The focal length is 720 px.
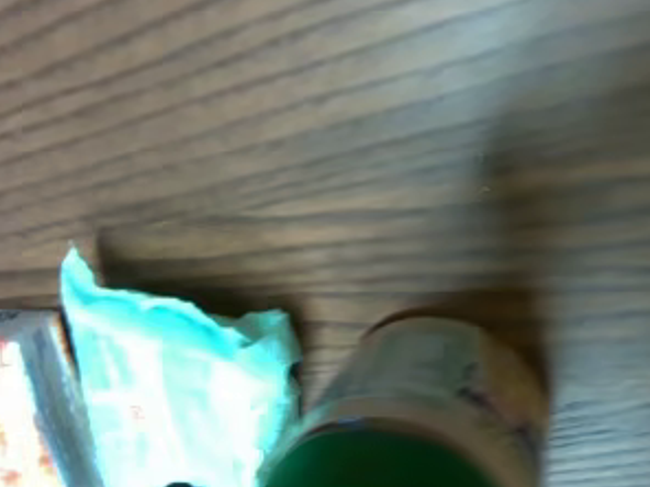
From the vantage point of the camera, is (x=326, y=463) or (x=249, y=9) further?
(x=249, y=9)

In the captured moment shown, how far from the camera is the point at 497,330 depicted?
0.677 ft

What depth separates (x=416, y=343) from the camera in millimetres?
192

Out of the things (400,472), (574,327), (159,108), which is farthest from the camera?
(159,108)

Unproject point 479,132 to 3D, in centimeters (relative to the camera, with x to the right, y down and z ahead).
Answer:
(4.2, -3.0, 18.9)

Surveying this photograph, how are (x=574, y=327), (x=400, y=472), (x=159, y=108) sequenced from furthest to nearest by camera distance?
(x=159, y=108), (x=574, y=327), (x=400, y=472)

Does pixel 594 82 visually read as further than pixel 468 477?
Yes

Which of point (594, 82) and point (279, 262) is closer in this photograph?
point (594, 82)

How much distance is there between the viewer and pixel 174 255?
23.9 cm

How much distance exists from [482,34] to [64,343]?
178mm

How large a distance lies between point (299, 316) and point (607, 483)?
0.361ft

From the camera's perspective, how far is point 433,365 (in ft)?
0.582

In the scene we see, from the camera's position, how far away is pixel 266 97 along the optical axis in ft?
0.685

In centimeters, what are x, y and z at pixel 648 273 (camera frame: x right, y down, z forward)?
(8.9, 0.8, 18.4)

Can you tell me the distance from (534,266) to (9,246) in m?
0.178

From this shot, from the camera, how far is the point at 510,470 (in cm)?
15.7

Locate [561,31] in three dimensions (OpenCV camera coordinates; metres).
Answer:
(0.060, -0.053, 0.173)

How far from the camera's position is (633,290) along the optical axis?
18.8 centimetres

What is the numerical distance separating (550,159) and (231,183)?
0.312 feet

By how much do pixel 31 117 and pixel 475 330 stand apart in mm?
153

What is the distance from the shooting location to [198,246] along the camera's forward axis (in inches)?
9.21

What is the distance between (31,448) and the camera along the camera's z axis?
10.02 inches

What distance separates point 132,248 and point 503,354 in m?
0.125
